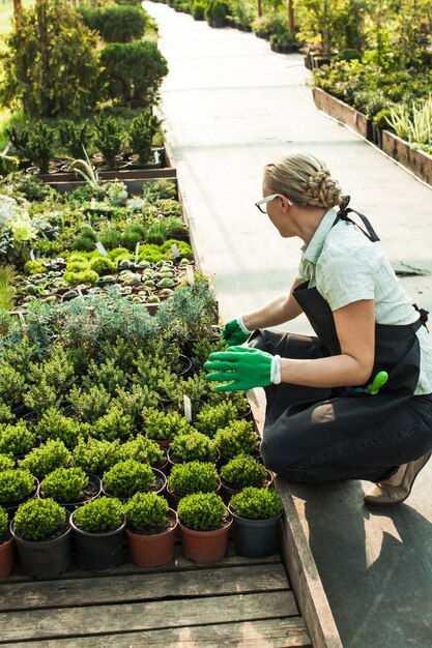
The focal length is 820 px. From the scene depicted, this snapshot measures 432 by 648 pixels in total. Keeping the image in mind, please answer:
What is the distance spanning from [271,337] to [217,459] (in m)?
0.59

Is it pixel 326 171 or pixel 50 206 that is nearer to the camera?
pixel 326 171

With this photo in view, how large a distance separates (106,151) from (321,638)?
613 cm

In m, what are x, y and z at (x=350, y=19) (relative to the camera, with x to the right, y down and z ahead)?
(2.53, -5.72, 15.29)

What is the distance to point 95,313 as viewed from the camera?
3.95 m

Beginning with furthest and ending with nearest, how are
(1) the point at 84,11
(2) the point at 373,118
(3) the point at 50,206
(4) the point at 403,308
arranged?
1. (1) the point at 84,11
2. (2) the point at 373,118
3. (3) the point at 50,206
4. (4) the point at 403,308

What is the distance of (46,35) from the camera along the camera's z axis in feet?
31.2

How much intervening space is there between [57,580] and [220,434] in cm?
83

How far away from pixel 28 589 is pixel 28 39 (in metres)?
8.08

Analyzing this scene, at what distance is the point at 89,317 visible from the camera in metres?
3.97

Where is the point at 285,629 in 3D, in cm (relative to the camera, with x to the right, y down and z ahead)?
(21, 93, 248)

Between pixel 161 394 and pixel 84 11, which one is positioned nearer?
pixel 161 394

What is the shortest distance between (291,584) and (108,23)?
13117mm

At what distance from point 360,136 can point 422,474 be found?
753 cm

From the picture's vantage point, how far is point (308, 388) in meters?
3.13

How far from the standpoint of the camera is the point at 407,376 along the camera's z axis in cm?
289

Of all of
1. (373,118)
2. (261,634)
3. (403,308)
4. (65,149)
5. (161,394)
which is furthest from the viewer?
(373,118)

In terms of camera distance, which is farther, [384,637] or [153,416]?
[153,416]

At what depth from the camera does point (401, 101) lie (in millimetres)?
10203

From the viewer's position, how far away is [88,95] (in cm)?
1021

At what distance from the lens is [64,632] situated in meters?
2.46

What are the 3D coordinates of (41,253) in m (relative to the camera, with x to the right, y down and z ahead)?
(-1.19, -0.49, 5.59)

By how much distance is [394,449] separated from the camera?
2.87 m
